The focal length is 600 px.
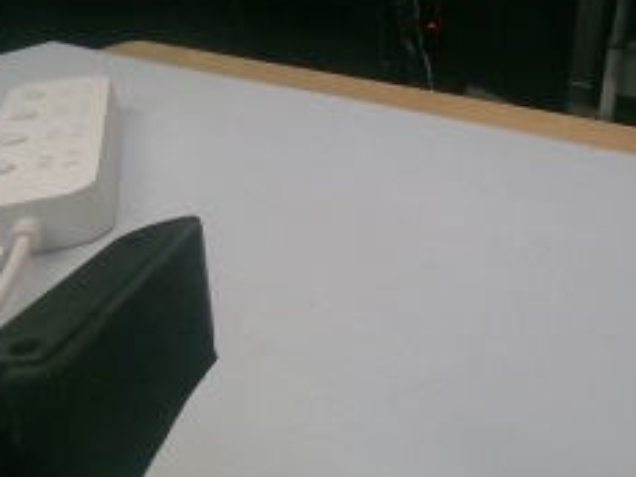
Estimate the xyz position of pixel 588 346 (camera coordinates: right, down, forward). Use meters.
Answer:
(0.111, 0.045, 0.235)

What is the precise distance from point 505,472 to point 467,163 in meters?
0.230

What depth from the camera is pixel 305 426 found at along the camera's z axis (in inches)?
8.68

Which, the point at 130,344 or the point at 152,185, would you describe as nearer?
the point at 130,344

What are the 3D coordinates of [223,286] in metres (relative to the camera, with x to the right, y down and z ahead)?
(-0.044, 0.022, 0.296)

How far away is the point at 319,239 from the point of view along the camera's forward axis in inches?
12.64

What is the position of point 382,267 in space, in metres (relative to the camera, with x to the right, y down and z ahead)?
(0.033, 0.014, 0.295)

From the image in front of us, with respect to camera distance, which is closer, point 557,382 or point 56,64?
point 557,382

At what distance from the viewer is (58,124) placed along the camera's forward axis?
407 mm

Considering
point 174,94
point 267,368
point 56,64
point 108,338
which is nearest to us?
point 108,338

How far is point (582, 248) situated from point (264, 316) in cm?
16.2

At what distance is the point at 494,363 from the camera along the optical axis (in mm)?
234

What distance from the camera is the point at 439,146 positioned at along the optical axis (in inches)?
16.03

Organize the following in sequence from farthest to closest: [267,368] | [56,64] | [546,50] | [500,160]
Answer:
[546,50] > [56,64] > [500,160] > [267,368]

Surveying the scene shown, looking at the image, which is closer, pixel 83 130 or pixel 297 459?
pixel 297 459

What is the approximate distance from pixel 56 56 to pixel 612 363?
2.094 ft

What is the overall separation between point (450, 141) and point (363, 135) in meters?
0.064

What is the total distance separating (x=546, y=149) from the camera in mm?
391

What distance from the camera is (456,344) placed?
0.808ft

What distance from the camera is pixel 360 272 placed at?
29.4cm

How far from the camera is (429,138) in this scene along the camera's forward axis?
1.379 feet

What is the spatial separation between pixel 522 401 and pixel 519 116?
333 millimetres

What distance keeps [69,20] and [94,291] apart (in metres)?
1.446
